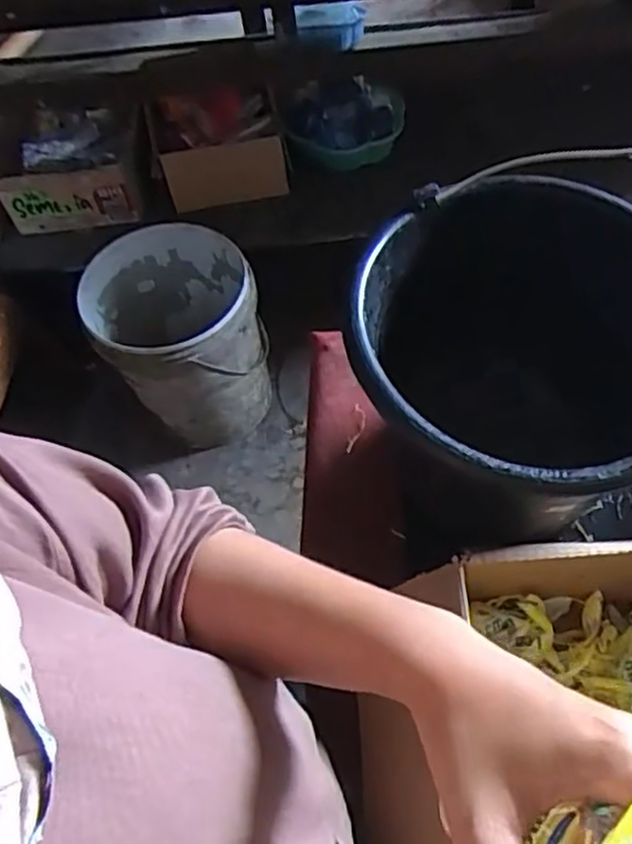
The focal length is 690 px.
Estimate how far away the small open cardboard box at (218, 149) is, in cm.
137.4
